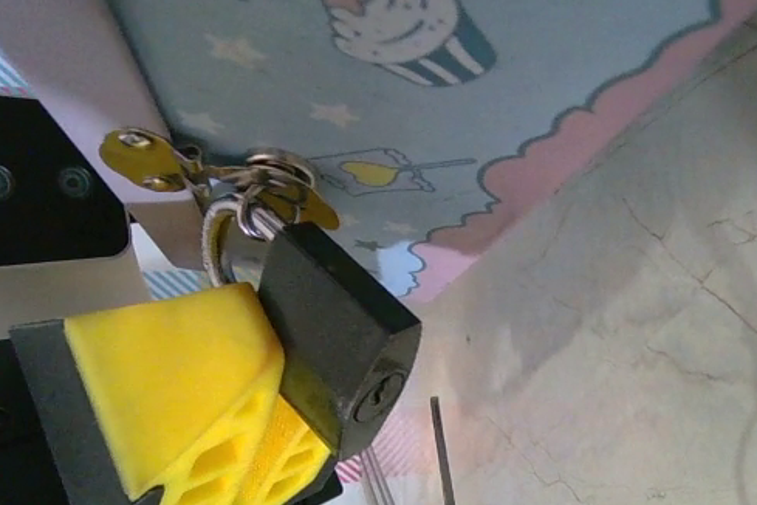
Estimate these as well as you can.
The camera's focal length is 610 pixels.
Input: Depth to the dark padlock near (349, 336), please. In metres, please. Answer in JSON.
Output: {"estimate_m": 0.093}
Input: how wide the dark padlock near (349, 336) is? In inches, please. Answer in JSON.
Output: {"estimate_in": 1.2}
